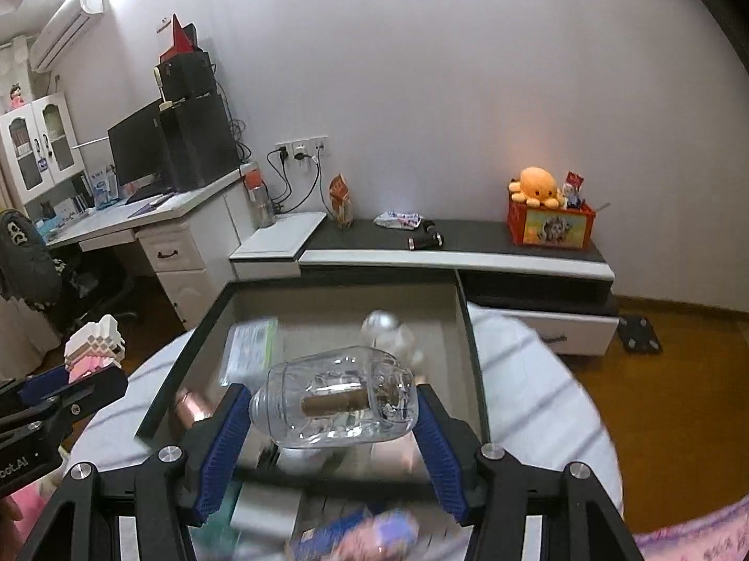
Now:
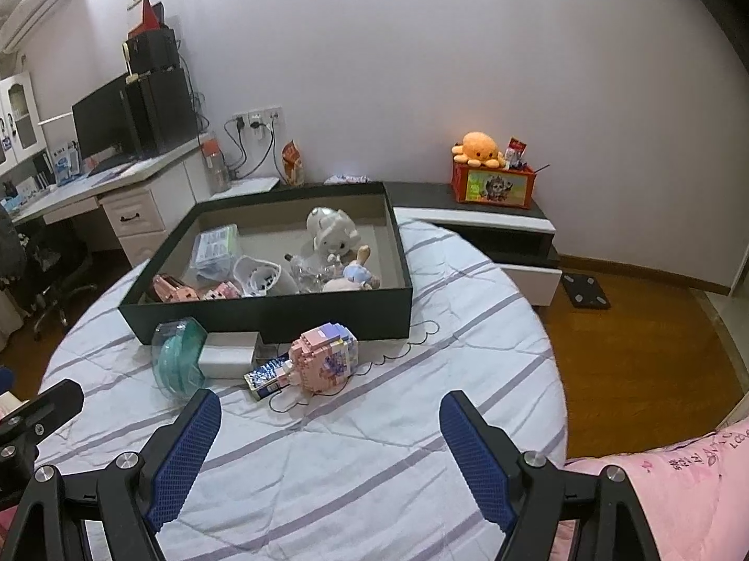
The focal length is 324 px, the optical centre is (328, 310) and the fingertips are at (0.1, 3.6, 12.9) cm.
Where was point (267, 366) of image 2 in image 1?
[310, 539]
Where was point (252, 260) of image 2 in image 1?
[294, 379]
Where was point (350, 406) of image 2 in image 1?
out of view
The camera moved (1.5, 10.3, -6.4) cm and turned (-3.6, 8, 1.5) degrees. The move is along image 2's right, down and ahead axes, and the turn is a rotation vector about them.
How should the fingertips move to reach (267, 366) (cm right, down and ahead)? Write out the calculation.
Match in image 1: (310, 539)
Lens distortion: too large to triangulate
Estimated depth: about 25.6 cm
Right of the camera = (x - centre x) * depth / focal length = (267 - 328) * 25.6 / 324 = -4.8 cm
Down from the camera = (y - centre y) * depth / focal length = (366 - 310) * 25.6 / 324 = 4.4 cm
From the fingertips = (right, down, depth) - fingertips = (-4.8, 4.4, 25.6) - (0.1, 3.6, 12.9) = (-4.9, 0.8, 12.7) cm
Would closing now pinch that exact spot? no
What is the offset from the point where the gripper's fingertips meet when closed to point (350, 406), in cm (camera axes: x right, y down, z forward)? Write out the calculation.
Match in image 1: out of view, so can't triangulate
Estimated depth: about 23.2 cm
Right of the camera: about 1.6 cm
Down from the camera: about 7.1 cm
From the fingertips = (right, down, depth) - fingertips = (1.6, 7.1, 23.2) - (0.1, 3.6, 12.9) = (1.5, 3.5, 10.3) cm
Would closing now pinch that exact spot? no
